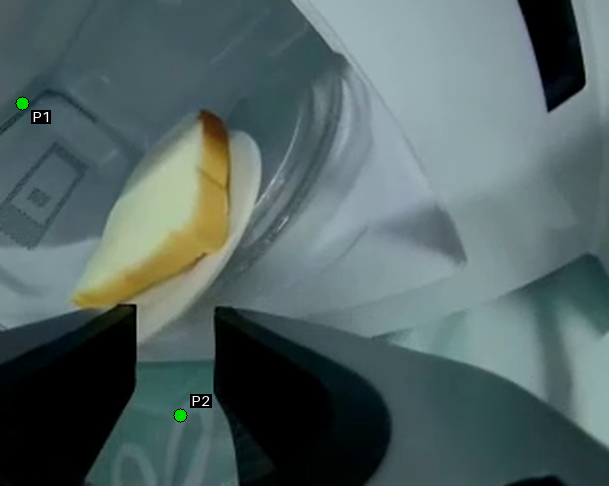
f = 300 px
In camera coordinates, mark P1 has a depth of 202 millimetres.
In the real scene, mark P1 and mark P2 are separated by 345 millimetres, point to point.
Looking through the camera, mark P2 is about 167 millimetres away.
